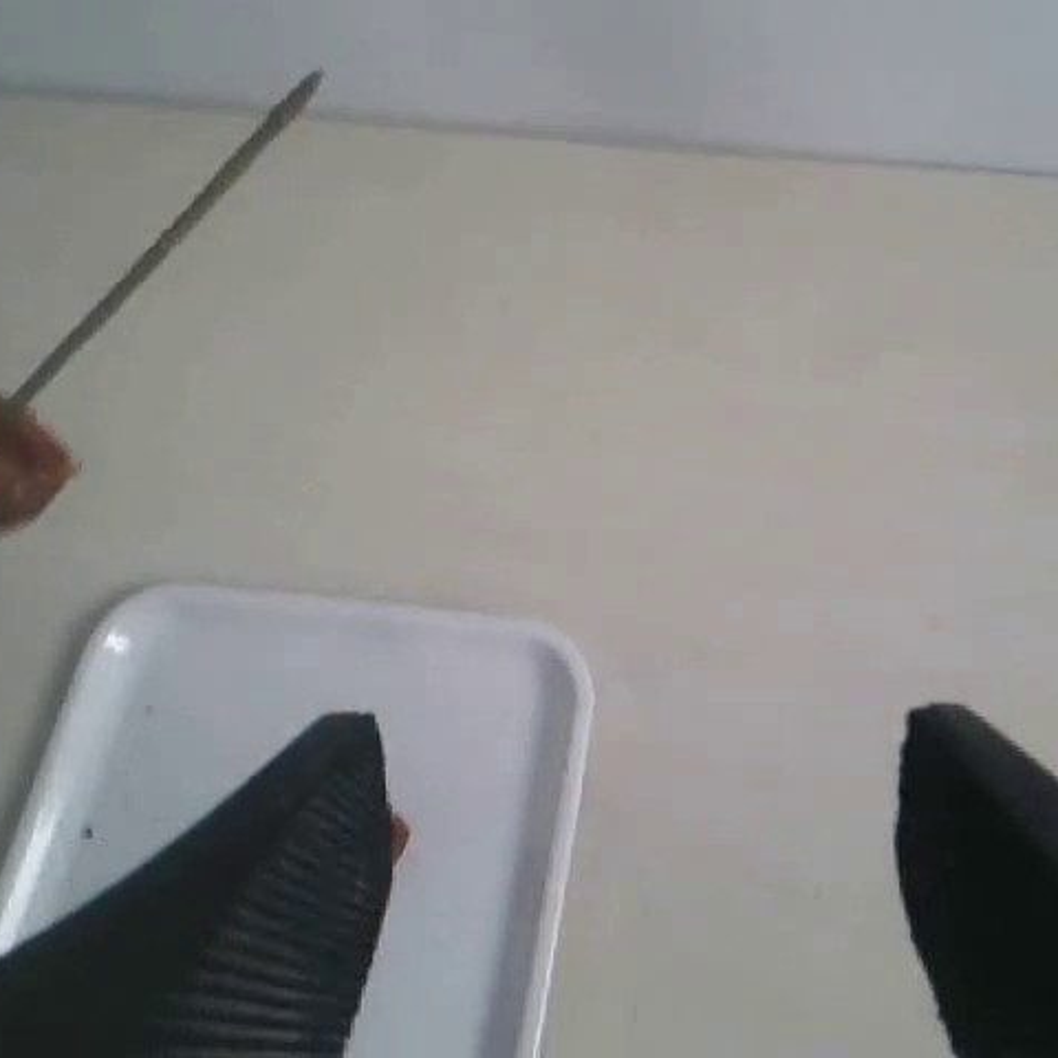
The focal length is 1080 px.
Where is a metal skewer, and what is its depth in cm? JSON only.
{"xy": [296, 100], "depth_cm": 51.9}
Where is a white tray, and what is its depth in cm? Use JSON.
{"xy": [199, 682], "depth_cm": 40.8}
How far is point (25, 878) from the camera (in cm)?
38.1
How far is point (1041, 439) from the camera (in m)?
0.415
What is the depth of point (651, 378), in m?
0.448
